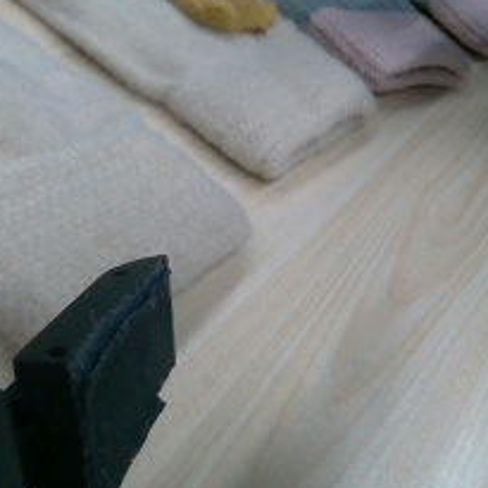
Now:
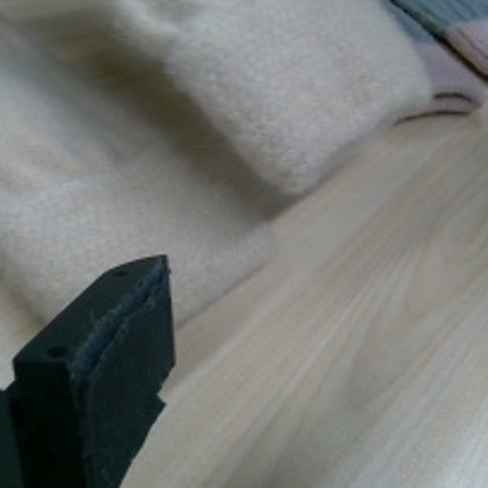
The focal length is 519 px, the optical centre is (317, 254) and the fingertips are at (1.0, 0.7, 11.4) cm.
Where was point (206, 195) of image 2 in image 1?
[173, 174]
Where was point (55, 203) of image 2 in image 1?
out of view
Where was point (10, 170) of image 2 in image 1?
out of view
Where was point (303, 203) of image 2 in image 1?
[279, 182]
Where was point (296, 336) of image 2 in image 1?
[273, 326]
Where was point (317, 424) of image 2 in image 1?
[298, 422]
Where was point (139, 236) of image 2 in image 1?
[96, 220]
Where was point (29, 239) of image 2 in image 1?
out of view
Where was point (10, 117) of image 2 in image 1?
out of view
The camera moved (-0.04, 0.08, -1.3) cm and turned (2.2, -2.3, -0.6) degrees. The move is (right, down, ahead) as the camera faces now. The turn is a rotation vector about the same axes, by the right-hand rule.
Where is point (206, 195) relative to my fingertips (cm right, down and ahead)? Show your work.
In image 1: (173, 174)
Lens distortion: small
With the camera's turn undone = (173, 174) rotated by (-2.2, 2.3, 0.6) degrees = (197, 194)
Disparity in x = 197 - 206 = -9 px, too small to triangulate
Estimated depth ≈ 18.7 cm
Right of the camera = (x - centre x) * depth / focal length = (206 - 317) * 18.7 / 519 = -4.0 cm
Down from the camera = (y - centre y) * depth / focal length = (195 - 254) * 18.7 / 519 = -2.1 cm
Offset = (right, down, depth) - fingertips = (-4.0, -2.1, 18.7) - (1.0, 0.7, 11.4) = (-5.0, -2.8, 7.3) cm
Would closing now pinch that exact spot? no
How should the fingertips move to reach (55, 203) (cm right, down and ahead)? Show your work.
In image 1: out of view, so can't triangulate
Estimated depth ≈ 15.6 cm
Right of the camera = (x - centre x) * depth / focal length = (55 - 317) * 15.6 / 519 = -7.9 cm
Down from the camera = (y - centre y) * depth / focal length = (203 - 254) * 15.6 / 519 = -1.5 cm
Offset = (right, down, depth) - fingertips = (-7.9, -1.5, 15.6) - (1.0, 0.7, 11.4) = (-8.9, -2.2, 4.2) cm
Would closing now pinch that exact spot? no
